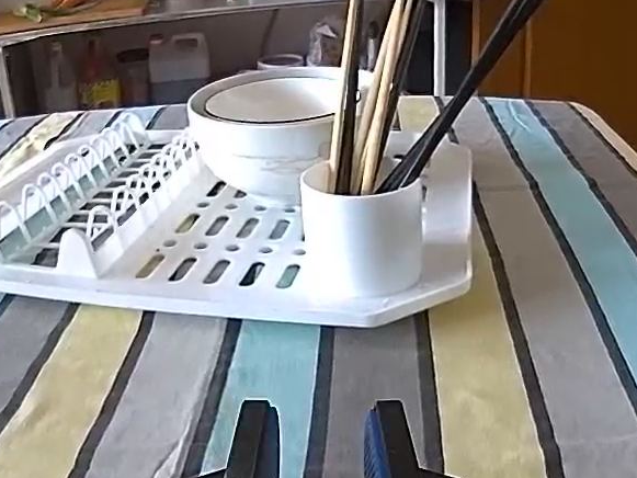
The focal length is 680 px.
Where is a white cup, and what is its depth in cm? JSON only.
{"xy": [365, 242], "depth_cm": 35.7}
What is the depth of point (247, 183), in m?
0.47
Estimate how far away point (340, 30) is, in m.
1.66
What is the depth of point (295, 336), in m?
0.36
